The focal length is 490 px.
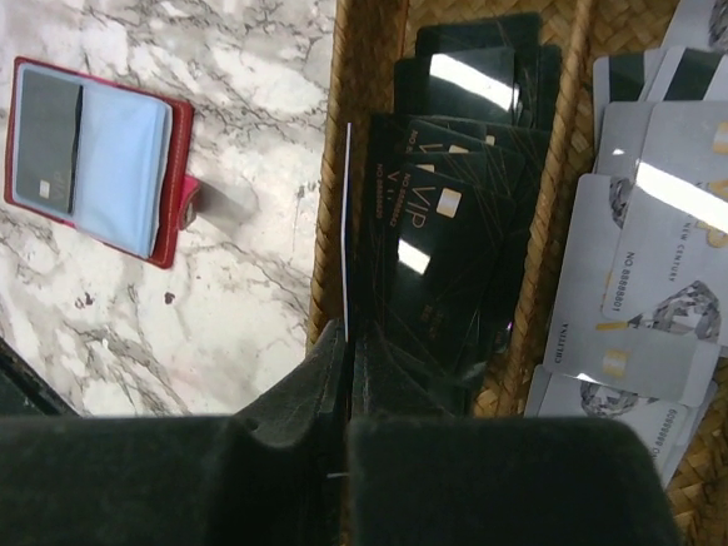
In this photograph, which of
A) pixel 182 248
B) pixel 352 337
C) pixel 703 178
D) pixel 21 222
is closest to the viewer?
pixel 352 337

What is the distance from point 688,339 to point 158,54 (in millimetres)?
313

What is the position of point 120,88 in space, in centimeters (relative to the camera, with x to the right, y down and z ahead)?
(-15.0, -11.4, 30.3)

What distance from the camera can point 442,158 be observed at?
0.211 m

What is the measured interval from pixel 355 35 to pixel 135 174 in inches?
6.88

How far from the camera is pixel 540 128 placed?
0.664ft

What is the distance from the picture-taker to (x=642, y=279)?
7.47 inches

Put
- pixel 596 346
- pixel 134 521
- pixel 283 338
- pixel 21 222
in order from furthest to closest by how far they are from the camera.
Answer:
pixel 21 222
pixel 283 338
pixel 596 346
pixel 134 521

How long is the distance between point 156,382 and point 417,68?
264 millimetres

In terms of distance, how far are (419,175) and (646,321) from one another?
0.110 metres

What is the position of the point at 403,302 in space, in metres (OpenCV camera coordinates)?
(0.019, 0.014, 0.231)

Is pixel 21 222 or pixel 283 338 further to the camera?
pixel 21 222

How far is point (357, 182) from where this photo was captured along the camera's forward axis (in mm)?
226

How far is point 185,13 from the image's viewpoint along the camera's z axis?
0.279 metres

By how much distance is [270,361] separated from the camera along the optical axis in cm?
29.3

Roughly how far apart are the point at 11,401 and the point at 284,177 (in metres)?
0.336

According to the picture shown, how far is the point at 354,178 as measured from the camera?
22.3 centimetres

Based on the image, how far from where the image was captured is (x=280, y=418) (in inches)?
3.05

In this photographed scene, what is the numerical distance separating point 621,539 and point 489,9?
224mm

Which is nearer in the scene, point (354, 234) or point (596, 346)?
point (596, 346)

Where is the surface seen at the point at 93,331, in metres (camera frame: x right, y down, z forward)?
(-0.196, 0.042, 0.358)

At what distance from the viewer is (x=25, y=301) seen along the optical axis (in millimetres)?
387
